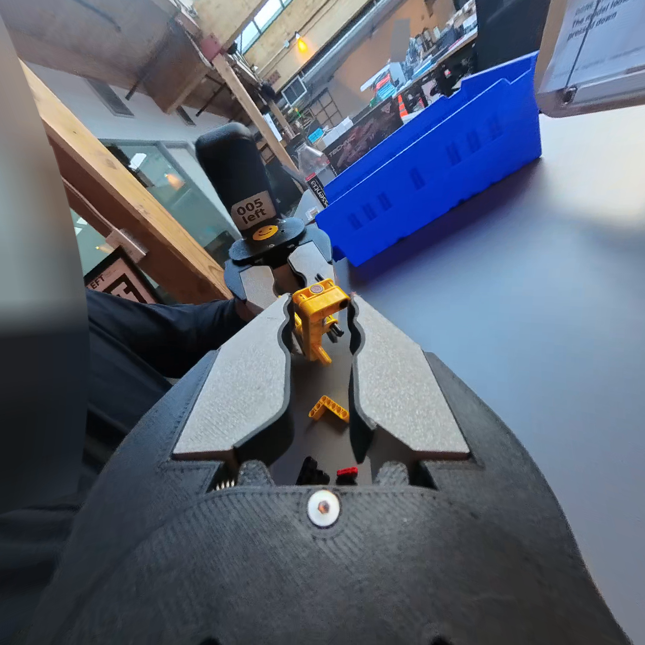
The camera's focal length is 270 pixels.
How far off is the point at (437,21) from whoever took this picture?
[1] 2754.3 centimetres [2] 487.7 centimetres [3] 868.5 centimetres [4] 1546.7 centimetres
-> 2
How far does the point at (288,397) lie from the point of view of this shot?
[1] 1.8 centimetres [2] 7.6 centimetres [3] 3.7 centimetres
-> 2
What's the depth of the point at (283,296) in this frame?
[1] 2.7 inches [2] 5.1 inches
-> 2
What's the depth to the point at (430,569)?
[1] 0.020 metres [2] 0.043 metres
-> 2
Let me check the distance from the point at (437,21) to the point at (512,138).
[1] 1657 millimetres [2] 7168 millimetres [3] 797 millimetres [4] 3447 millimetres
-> 2
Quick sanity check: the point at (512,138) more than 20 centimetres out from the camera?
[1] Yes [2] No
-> 1
